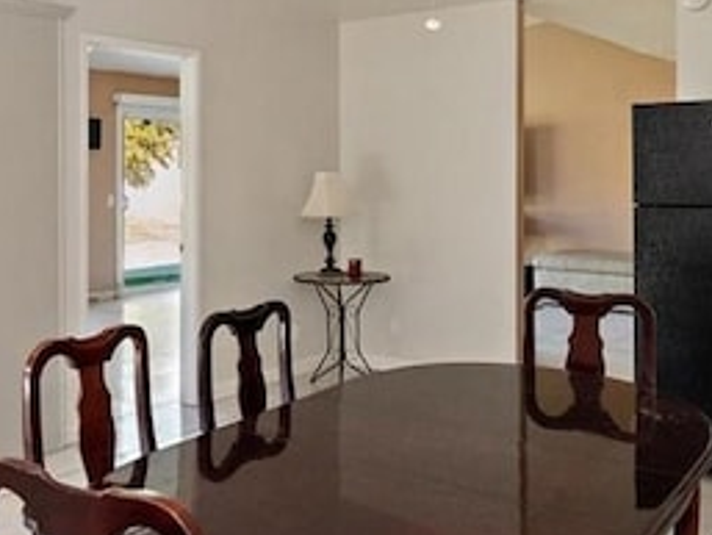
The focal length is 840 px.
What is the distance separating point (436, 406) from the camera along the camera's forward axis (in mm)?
2484

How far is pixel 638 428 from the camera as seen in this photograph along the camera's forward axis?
2.32 metres

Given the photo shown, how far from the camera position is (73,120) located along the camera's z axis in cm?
394

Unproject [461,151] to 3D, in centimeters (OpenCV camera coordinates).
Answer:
(63, -74, 525)

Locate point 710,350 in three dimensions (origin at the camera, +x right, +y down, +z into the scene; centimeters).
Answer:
(147, 32, 385)

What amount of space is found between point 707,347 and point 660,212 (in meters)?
0.60

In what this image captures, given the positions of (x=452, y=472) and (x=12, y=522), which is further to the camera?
(x=12, y=522)

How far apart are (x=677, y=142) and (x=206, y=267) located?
251cm

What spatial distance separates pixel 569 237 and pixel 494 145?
3.23m

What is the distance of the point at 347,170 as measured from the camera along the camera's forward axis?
227 inches

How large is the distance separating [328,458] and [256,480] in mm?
215

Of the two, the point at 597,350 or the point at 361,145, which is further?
the point at 361,145

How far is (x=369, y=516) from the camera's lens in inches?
66.4

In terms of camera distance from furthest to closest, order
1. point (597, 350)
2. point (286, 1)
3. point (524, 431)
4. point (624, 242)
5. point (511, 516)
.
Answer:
point (624, 242) > point (286, 1) > point (597, 350) > point (524, 431) > point (511, 516)

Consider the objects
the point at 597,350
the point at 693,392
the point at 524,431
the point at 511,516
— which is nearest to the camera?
the point at 511,516

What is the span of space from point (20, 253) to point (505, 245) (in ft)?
9.12

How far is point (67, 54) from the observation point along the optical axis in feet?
12.8

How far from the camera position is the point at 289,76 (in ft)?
17.2

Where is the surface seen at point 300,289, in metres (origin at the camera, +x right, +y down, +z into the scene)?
(-0.38, 0.12, 5.53)

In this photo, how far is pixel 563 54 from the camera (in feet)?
26.0

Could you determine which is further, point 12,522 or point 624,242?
point 624,242

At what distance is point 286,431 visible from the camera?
7.20 feet

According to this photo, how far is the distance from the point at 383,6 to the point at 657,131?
6.62 ft
